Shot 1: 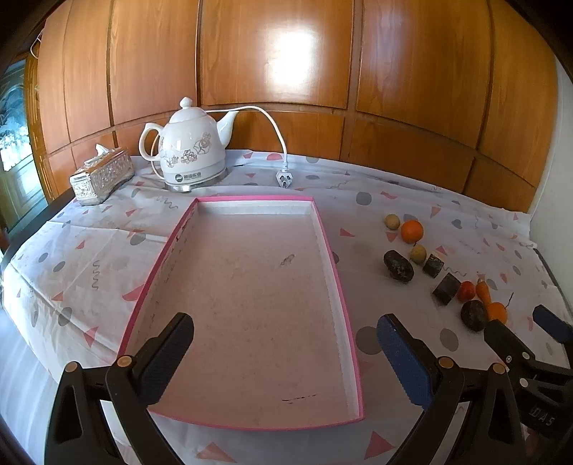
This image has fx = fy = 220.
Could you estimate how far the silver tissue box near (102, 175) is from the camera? About 15.3 inches.
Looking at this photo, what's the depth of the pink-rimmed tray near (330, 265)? About 8.8 inches.
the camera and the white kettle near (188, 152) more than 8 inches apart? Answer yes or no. Yes.
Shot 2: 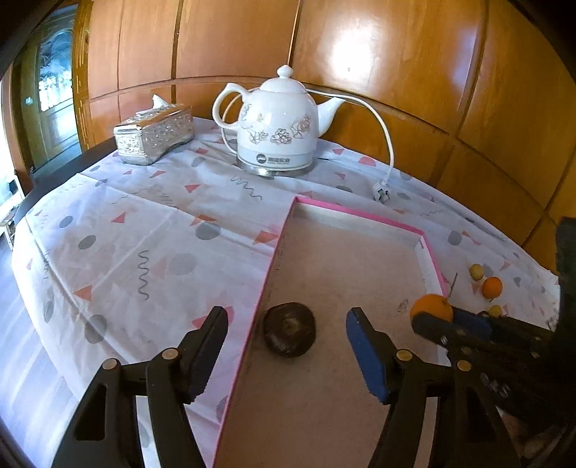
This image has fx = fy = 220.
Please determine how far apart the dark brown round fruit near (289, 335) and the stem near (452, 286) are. About 10.0 inches.
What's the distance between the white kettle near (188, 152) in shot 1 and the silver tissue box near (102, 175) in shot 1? About 10.7 inches.
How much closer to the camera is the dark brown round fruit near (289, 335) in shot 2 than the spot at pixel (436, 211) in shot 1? 8.7 inches.
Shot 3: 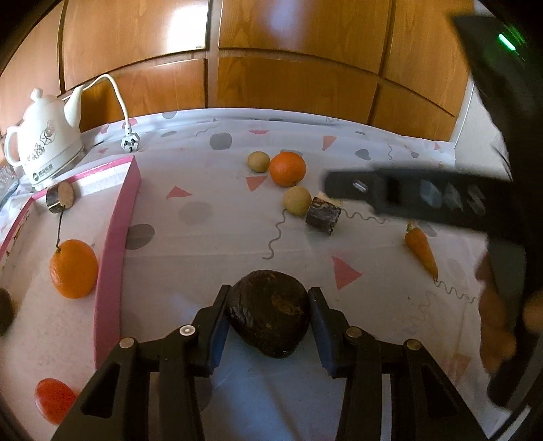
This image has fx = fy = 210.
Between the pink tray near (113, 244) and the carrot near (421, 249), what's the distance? About 10.1 inches.
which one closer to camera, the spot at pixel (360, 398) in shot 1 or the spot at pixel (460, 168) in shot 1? The spot at pixel (360, 398) in shot 1.
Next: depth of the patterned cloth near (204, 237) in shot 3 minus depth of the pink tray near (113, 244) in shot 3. About 1.7 inches.
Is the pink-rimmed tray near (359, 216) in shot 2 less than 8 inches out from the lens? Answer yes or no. No.
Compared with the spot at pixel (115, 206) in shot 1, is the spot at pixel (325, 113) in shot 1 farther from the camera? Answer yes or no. Yes.
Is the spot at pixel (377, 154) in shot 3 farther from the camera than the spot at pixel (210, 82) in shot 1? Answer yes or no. No.
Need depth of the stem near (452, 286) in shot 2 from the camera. About 9.7 inches.
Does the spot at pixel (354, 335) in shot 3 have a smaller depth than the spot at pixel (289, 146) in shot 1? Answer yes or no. Yes.
